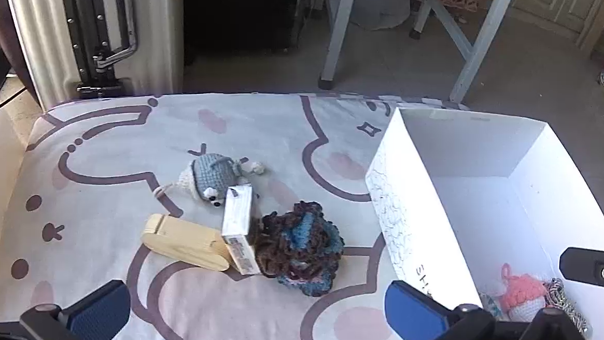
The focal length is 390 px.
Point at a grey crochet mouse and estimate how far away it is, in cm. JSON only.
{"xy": [212, 174], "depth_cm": 39.7}
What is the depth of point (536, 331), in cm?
7.1
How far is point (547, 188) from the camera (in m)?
0.424
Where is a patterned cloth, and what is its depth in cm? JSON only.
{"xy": [207, 314], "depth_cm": 35.0}
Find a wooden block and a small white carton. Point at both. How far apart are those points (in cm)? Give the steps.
Wooden block: pixel (186, 241), depth ~ 35.2 cm
Small white carton: pixel (240, 231), depth ~ 32.4 cm
Difference across the image ~ 5.3 cm
Depth difference = 35.2 - 32.4 = 2.8 cm
Straight-line distance = sqrt(difference across the image**2 + depth difference**2) = sqrt(5.3**2 + 2.8**2) = 6.0 cm
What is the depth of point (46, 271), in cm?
36.0
